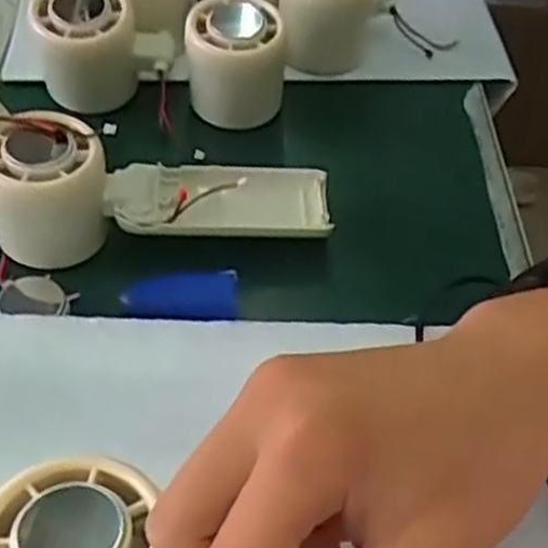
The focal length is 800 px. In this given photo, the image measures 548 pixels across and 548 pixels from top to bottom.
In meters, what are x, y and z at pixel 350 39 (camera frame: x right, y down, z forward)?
(0.048, -0.145, 0.505)

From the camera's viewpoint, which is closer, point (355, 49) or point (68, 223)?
point (68, 223)

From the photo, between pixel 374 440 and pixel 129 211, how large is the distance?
0.223 m

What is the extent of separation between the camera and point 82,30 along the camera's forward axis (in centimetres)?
44.7

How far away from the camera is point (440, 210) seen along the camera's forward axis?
46.9 cm

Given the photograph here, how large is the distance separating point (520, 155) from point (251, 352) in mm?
601

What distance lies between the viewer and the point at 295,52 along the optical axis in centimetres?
52.0

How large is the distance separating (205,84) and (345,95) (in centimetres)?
9.8

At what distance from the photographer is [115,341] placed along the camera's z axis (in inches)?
13.23

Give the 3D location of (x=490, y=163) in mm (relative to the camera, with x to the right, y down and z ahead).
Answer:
(127, -65, 470)

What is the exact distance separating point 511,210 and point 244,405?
0.260 metres

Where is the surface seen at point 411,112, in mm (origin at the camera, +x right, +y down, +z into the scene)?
(87, -101, 506)

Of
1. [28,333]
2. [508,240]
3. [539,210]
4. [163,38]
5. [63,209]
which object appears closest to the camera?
[28,333]

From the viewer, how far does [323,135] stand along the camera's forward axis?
1.610 ft

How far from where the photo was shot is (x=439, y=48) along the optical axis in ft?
1.754

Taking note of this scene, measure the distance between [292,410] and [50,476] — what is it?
0.279 ft

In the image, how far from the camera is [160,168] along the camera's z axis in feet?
1.352

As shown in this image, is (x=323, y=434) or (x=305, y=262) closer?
(x=323, y=434)

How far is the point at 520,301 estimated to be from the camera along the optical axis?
0.270 metres

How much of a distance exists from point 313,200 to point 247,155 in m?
0.080

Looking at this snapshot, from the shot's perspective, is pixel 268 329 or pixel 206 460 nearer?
pixel 206 460

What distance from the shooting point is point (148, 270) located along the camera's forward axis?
396 millimetres

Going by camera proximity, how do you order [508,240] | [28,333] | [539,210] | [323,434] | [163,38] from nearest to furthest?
[323,434], [28,333], [508,240], [163,38], [539,210]
